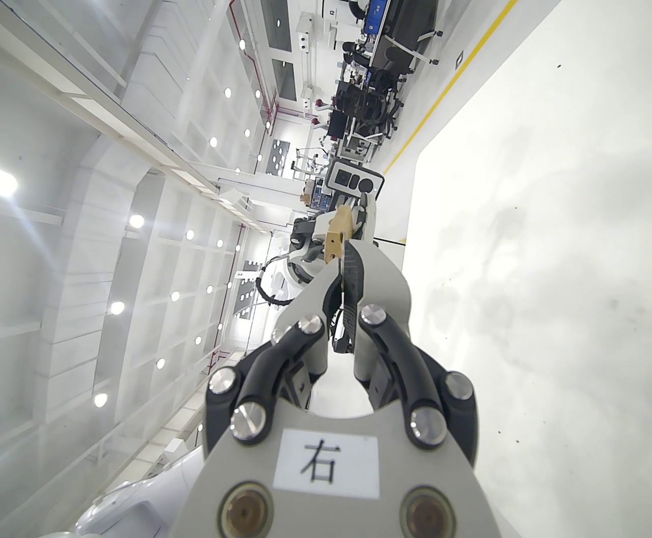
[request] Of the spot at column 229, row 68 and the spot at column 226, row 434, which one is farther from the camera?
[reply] The spot at column 229, row 68.
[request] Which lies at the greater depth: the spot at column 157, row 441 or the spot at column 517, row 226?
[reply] The spot at column 157, row 441.
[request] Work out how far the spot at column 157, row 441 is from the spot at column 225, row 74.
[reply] 7.28 meters.
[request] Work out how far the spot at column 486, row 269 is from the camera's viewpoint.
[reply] 0.33 meters.
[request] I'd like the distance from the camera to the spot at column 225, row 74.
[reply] 4.71 meters.
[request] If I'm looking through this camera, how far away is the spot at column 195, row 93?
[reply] 3.87 meters.
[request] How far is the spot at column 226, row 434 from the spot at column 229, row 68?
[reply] 6.40 meters.
